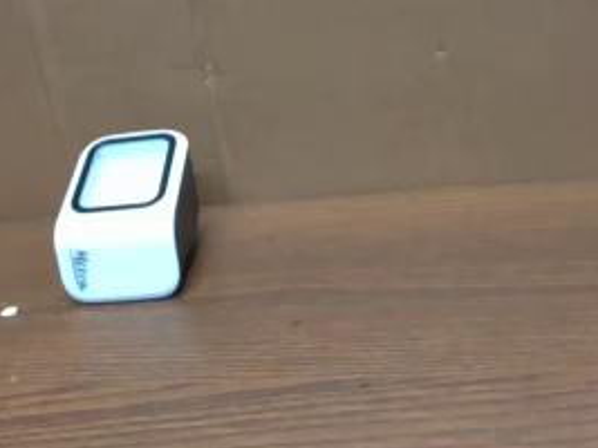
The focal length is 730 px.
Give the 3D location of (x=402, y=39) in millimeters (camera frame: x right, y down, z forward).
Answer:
(81, -147, 581)

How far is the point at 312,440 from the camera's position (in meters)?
0.37

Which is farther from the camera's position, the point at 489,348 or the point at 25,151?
the point at 25,151

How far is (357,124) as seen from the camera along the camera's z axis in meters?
0.62

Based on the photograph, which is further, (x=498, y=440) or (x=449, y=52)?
(x=449, y=52)

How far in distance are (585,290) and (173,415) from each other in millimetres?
266

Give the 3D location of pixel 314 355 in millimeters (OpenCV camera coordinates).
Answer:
(9, 79, 439)

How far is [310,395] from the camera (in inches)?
16.00

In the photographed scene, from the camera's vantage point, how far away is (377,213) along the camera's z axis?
602 millimetres

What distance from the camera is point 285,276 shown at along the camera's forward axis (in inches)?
20.81

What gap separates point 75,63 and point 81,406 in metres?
0.33

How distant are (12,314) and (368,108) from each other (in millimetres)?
325

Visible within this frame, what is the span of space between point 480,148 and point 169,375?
1.070 feet

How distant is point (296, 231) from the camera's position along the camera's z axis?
59.1cm

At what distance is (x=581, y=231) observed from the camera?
531mm

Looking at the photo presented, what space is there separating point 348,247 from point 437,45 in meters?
0.18

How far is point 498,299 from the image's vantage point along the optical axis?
0.47 meters

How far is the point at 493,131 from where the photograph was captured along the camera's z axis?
603mm

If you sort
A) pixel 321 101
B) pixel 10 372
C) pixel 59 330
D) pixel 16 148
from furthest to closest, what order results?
pixel 16 148 > pixel 321 101 > pixel 59 330 > pixel 10 372

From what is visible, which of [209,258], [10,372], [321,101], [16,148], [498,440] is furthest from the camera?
[16,148]

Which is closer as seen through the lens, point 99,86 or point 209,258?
point 209,258

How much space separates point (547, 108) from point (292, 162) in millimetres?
215

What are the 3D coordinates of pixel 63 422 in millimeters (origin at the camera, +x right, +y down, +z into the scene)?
(-135, 113, 411)
